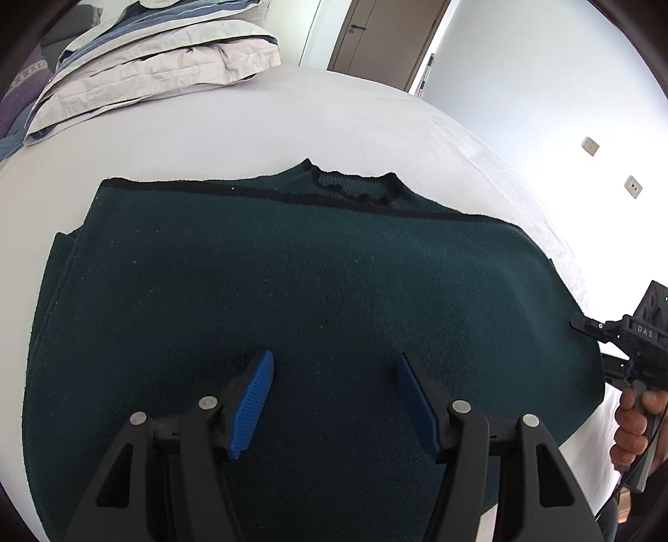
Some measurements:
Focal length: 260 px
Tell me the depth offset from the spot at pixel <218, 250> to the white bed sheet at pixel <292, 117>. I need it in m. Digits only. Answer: 0.209
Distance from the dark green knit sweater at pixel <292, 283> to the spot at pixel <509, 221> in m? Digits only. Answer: 0.397
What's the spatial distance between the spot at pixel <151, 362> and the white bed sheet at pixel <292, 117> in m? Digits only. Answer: 0.405
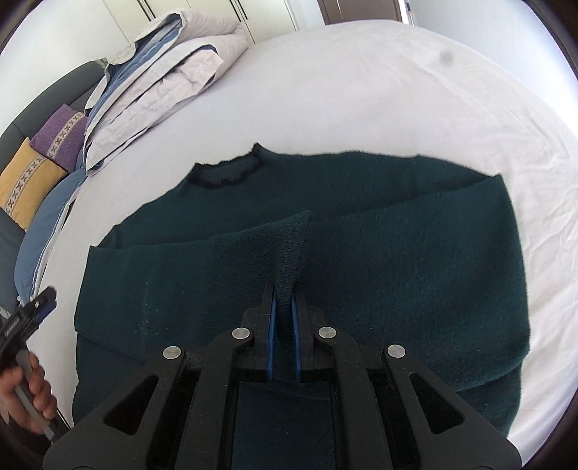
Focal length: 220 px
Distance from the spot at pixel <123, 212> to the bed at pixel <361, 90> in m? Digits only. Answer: 0.433
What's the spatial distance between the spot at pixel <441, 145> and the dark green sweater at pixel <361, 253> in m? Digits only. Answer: 0.154
